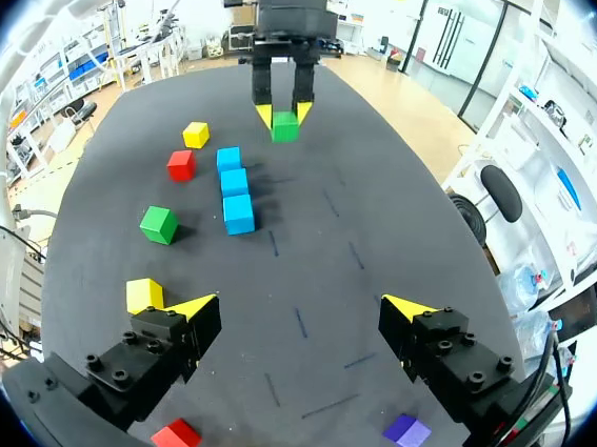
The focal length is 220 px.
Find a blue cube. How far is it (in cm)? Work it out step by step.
Position in the image: (239, 217)
Opposite edges: (235, 197), (241, 232)
Apparent size = sqrt((241 - 235)**2 + (232 - 197)**2) = 36 px
Real size ~ 3.8 cm
Depth = focal length * real size / apparent size = 220 * 3.8 / 36 = 23.2 cm
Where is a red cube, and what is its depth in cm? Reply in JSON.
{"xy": [182, 162], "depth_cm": 24.9}
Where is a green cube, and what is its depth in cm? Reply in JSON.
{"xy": [159, 222], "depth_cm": 19.8}
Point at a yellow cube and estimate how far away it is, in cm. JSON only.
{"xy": [197, 134], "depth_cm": 28.5}
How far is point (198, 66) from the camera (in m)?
2.287
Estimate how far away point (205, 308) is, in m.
0.087
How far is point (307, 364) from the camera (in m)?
0.172
